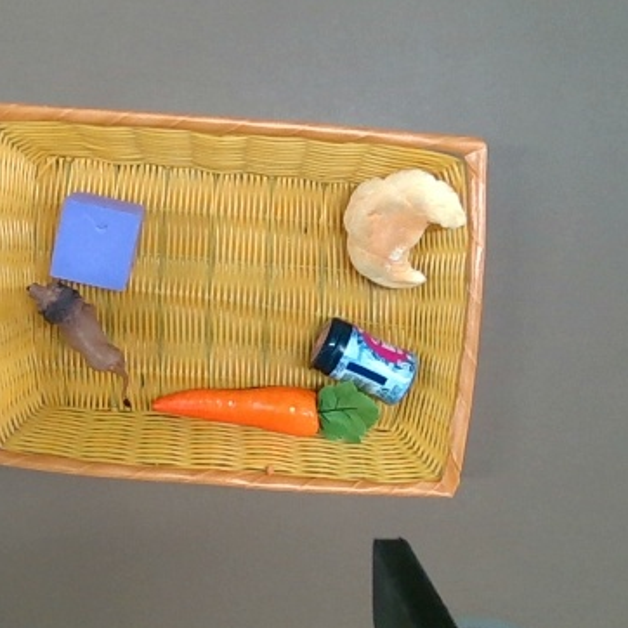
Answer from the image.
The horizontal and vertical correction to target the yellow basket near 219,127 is 1 cm right and 15 cm up.
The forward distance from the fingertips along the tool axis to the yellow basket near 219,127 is 36 cm.
